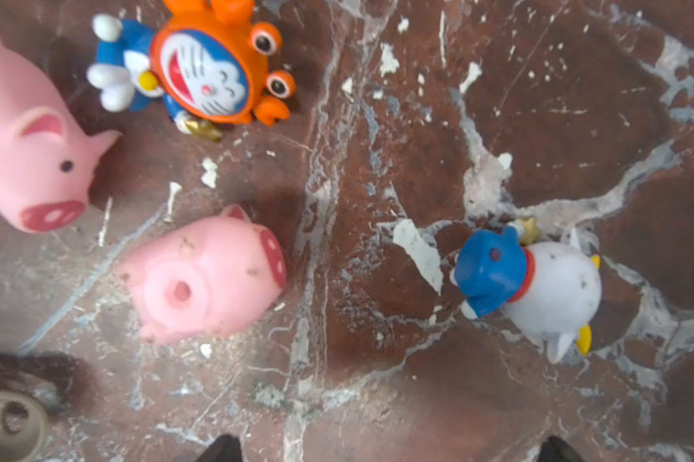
In the photo, does the orange-hooded figurine @ (213, 66) lie right or left of the white-headed figurine @ (535, 287)?
left
Toward the orange-hooded figurine @ (213, 66) in the image: is the white-headed figurine @ (535, 287) moved up or down?
up
Would the gripper's fingertips pass the orange-hooded figurine @ (213, 66) on a forward move of 10 centimetres?
yep
